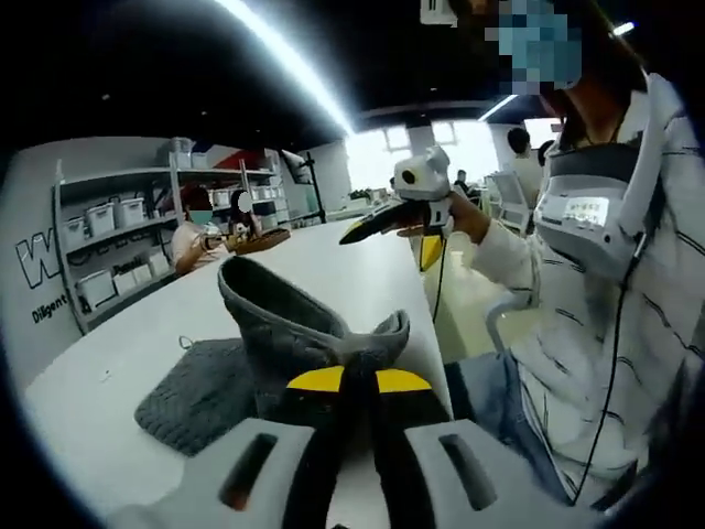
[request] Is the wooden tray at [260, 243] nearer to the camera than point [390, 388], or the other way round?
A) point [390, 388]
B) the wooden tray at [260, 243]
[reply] A) point [390, 388]
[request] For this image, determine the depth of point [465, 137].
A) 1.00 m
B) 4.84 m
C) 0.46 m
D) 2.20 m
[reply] B) 4.84 m
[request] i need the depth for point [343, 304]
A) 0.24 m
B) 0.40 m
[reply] B) 0.40 m
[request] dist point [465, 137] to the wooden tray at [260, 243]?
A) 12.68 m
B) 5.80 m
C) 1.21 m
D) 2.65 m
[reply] B) 5.80 m
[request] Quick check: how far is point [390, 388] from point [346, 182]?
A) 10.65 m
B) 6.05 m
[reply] B) 6.05 m
